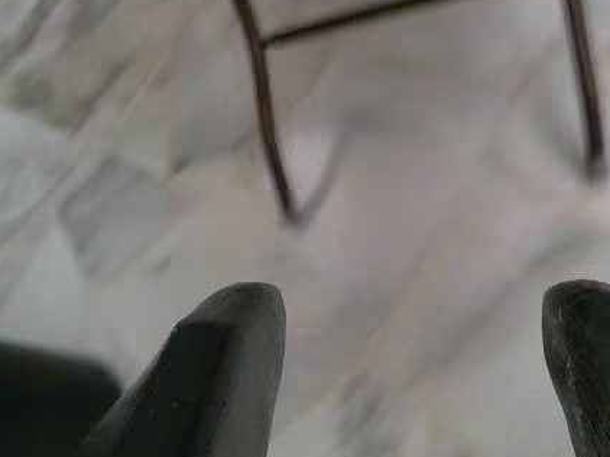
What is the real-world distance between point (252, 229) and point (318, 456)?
34.9 centimetres

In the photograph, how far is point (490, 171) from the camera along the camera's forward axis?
2.602ft

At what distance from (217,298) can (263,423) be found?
0.79 inches

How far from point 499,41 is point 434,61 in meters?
0.097

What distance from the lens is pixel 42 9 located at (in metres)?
1.303

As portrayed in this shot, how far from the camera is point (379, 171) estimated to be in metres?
0.857

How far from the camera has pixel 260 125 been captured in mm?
946

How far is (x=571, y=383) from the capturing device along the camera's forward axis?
8.6cm

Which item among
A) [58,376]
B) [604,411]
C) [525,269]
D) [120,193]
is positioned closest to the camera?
[604,411]

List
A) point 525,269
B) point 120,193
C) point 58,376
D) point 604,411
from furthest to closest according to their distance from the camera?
point 120,193 → point 58,376 → point 525,269 → point 604,411

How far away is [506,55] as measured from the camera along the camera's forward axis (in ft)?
2.700

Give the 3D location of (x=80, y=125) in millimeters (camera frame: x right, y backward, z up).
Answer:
(-418, -1155, 192)

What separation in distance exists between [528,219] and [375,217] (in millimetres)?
215

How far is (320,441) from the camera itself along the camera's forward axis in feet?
2.535

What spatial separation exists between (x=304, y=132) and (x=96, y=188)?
0.412m

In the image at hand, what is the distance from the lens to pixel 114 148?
109.2 cm

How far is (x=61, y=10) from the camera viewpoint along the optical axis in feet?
4.177

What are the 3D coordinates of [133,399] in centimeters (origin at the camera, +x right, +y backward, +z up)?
(-1.9, -6.5, -1.9)

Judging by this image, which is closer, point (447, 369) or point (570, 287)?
point (570, 287)

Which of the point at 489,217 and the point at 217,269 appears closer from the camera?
the point at 489,217

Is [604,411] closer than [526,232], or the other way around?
[604,411]

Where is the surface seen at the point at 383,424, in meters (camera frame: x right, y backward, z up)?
(0.101, -0.743, -0.256)

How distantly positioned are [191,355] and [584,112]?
2.577ft
